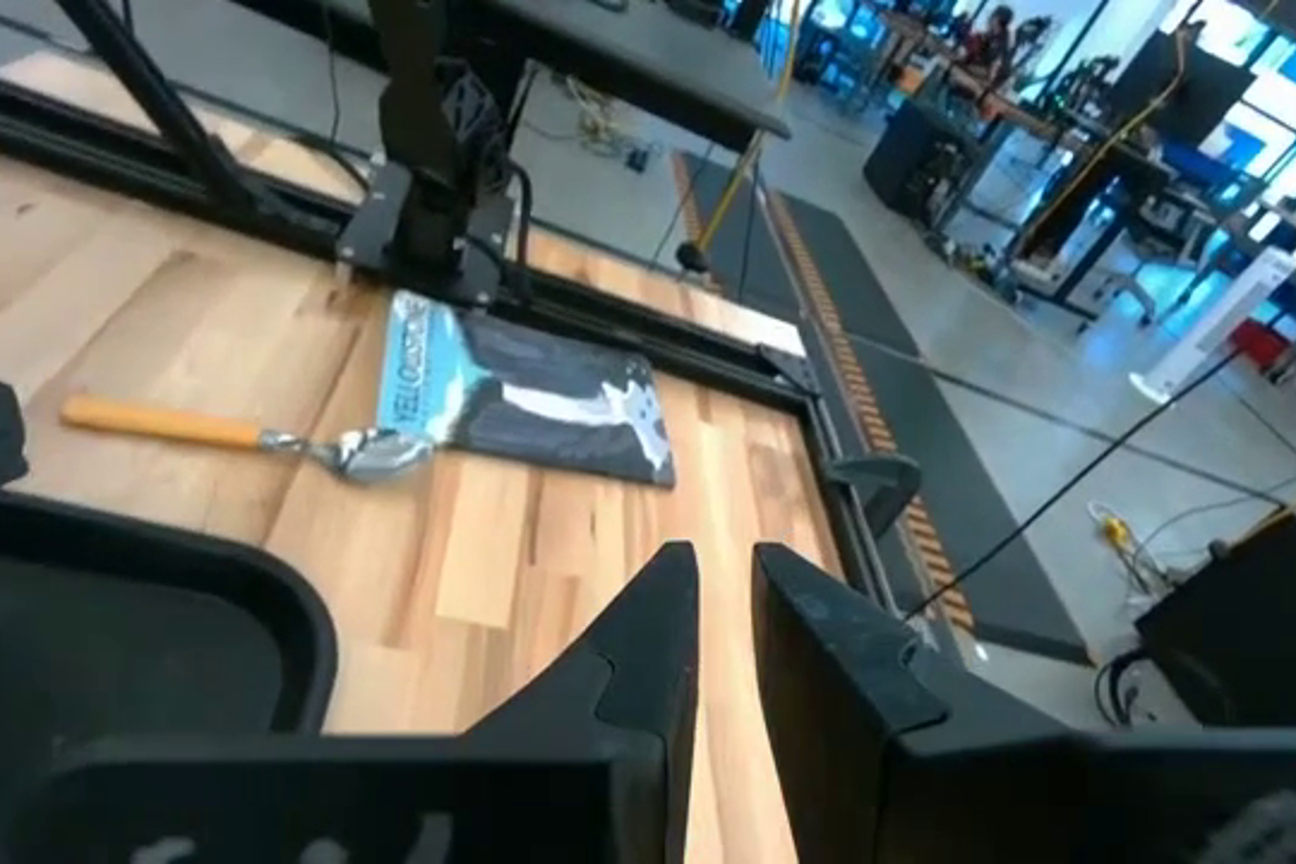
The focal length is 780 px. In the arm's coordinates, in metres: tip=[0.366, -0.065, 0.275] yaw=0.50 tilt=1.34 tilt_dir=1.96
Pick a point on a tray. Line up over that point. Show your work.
Tray: at (102, 625)
Where the gripper would land: below the image
Gap right in the image ≈ -0.158 m
Gap up in the image ≈ 0.153 m
Image right, in the arm's axes = (cos(yaw), sin(yaw)) = (cos(0.50), sin(0.50)) = (0.878, 0.479)
Image up, in the arm's axes = (-sin(yaw), cos(yaw)) = (-0.479, 0.878)
Move = gap right × image right + gap up × image up = -0.158 × (0.878, 0.479) + 0.153 × (-0.479, 0.878) = (-0.212, 0.059) m
Target = tip + move = (0.366, -0.065) + (-0.212, 0.059) = (0.154, -0.006) m
Distance to move = √((-0.212)² + 0.059²) = 0.220 m
Lined up before the move (within 0.02 m)? 0.220 ≥ 0.02, so no
